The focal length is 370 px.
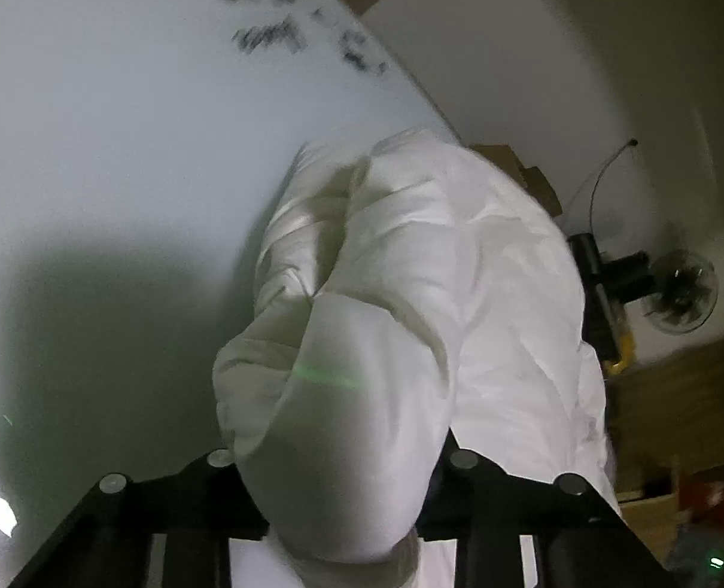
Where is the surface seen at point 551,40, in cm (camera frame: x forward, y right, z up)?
(110.4, 79.6, 103.6)

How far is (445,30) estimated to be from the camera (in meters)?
1.240

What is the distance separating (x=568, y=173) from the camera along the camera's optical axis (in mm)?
1475

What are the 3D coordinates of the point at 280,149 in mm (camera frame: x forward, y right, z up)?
(195, -45, 82)

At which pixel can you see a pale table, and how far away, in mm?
(51, 161), 98 mm

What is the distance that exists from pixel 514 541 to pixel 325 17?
0.412 meters

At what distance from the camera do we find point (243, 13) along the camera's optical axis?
20.9 cm

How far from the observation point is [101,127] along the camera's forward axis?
0.118 metres

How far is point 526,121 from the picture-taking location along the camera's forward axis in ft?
4.571

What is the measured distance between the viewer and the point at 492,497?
0.217 feet

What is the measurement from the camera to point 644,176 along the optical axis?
4.320 feet

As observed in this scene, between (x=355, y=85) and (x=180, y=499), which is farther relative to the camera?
(x=355, y=85)

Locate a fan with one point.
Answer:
[680, 293]

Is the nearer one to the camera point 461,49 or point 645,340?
point 461,49

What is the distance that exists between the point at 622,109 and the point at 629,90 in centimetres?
10.4

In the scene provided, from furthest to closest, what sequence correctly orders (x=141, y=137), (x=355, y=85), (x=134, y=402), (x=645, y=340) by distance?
(x=645, y=340)
(x=355, y=85)
(x=141, y=137)
(x=134, y=402)

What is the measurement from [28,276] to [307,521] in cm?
11.7

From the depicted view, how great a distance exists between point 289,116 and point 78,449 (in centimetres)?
20.9

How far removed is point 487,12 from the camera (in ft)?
3.672
